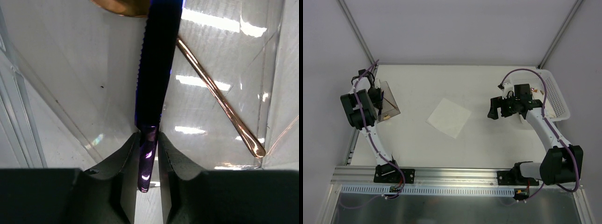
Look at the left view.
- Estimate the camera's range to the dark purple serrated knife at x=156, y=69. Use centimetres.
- 10.7 cm
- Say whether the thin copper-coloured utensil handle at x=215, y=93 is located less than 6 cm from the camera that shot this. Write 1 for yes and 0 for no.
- 0
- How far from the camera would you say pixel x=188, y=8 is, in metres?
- 0.091 m
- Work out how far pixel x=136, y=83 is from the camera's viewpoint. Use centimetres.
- 12.0 cm
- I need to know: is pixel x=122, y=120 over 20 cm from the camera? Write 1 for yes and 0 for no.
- 0
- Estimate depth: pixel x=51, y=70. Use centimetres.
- 11.5 cm
